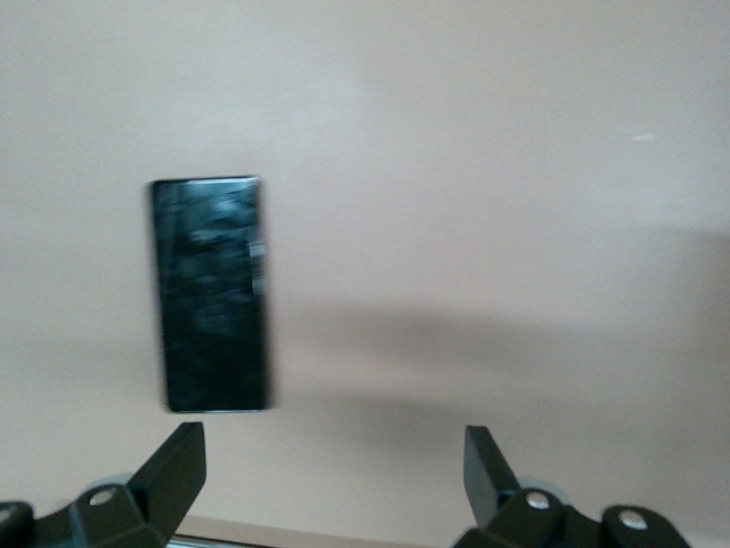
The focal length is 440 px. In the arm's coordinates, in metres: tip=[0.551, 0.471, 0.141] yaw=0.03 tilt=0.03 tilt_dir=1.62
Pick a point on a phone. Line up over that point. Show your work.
Phone: at (207, 219)
Spot straight below the gripper: (350, 345)
Gap right in the picture ≈ -0.094 m
Gap up in the picture ≈ 0.087 m
Picture right, in the arm's axes = (cos(yaw), sin(yaw)) = (cos(0.03), sin(0.03)) = (1.000, 0.030)
Picture up, in the arm's axes = (-sin(yaw), cos(yaw)) = (-0.030, 1.000)
Move = gap right × picture right + gap up × picture up = -0.094 × (1.000, 0.030) + 0.087 × (-0.030, 1.000) = (-0.097, 0.084) m
Goal = tip + move = (0.551, 0.471) + (-0.097, 0.084) = (0.454, 0.555) m
Length of the move = √((-0.097)² + 0.084²) = 0.128 m
Lined up before the move (within 0.02 m)? 0.128 ≥ 0.02, so no
